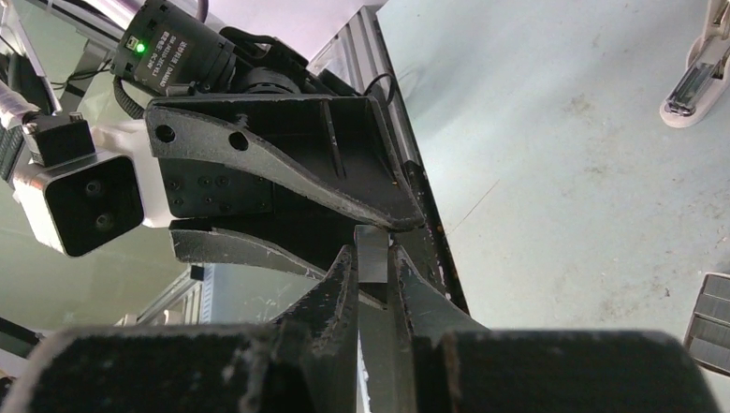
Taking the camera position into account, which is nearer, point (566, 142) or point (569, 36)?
point (566, 142)

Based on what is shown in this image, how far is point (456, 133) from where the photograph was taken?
0.444 metres

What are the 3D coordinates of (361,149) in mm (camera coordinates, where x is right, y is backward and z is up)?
(-1, -180, 25)

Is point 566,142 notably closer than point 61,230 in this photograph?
No

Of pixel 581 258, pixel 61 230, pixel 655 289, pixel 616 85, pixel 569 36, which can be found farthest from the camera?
pixel 569 36

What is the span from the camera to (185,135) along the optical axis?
16.8cm

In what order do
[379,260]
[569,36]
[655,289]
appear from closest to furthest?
1. [379,260]
2. [655,289]
3. [569,36]

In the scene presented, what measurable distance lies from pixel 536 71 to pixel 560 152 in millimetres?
98

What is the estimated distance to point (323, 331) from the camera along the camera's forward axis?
7.3cm

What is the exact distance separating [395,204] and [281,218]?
0.076 m

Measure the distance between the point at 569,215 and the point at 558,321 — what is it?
85 millimetres

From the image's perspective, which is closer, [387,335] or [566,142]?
[566,142]

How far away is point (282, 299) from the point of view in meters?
0.578

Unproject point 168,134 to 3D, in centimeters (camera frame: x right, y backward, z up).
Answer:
(-8.4, -17.3, 3.1)

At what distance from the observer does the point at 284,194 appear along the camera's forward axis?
20.6 centimetres

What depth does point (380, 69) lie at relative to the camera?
1.925 ft

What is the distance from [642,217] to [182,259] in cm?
30.5

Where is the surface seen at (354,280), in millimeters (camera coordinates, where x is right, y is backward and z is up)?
(-3, -108, -20)

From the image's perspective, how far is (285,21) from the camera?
70.7 cm

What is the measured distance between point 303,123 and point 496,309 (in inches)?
9.72

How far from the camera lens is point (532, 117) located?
14.96 inches

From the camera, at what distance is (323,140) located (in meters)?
0.183

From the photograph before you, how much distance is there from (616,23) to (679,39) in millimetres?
58
